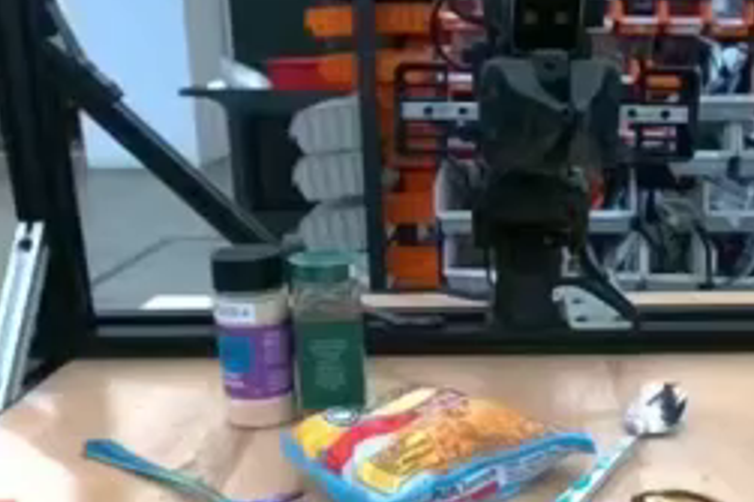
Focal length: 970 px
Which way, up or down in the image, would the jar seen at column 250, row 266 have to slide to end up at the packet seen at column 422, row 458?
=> down
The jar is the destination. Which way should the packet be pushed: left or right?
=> left
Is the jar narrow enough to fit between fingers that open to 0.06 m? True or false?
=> True.
